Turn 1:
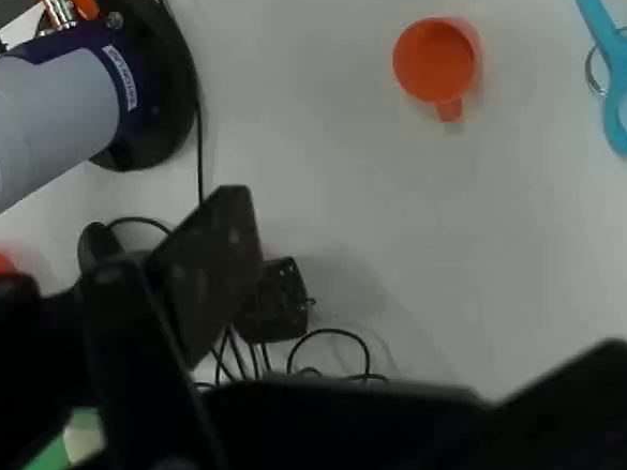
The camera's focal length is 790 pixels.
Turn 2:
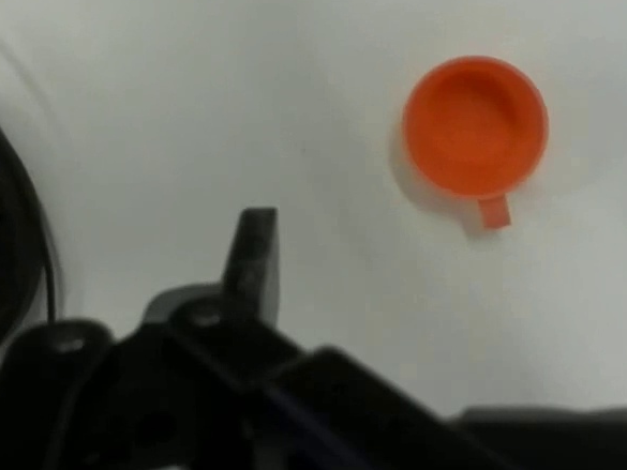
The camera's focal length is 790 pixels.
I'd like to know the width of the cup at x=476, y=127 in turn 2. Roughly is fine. 61 mm, roughly.
